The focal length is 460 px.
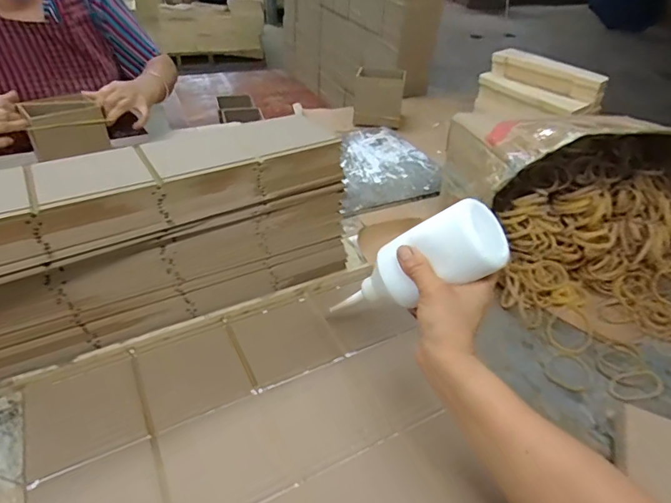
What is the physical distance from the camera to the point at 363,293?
0.50 metres

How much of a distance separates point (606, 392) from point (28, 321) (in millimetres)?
618

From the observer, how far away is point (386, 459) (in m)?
0.44

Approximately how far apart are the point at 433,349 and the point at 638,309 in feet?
1.22

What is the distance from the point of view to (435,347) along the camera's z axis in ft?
1.28

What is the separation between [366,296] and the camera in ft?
1.65

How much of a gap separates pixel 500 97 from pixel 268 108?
3.051 ft

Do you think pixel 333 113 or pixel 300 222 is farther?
pixel 333 113

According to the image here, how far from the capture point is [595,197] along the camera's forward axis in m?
0.61

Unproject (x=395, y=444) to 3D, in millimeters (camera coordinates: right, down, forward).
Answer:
(60, 191, 451)

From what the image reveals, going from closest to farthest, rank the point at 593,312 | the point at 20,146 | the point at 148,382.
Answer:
the point at 148,382, the point at 593,312, the point at 20,146

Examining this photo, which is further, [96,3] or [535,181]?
[96,3]

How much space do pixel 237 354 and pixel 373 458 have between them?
0.634 ft

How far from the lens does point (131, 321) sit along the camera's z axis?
0.53m

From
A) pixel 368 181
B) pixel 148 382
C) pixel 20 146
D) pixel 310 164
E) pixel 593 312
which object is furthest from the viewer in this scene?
pixel 20 146

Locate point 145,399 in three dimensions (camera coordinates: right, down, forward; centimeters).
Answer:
(-19.6, 15.2, 47.0)

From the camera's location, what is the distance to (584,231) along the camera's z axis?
0.61 metres

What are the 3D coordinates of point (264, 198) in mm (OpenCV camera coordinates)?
(-82, -61, 527)

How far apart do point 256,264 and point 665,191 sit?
58.0 centimetres

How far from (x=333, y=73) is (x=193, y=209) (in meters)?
1.27

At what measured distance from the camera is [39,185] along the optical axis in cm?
44.0

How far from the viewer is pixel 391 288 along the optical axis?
1.484ft

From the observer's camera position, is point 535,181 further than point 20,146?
No
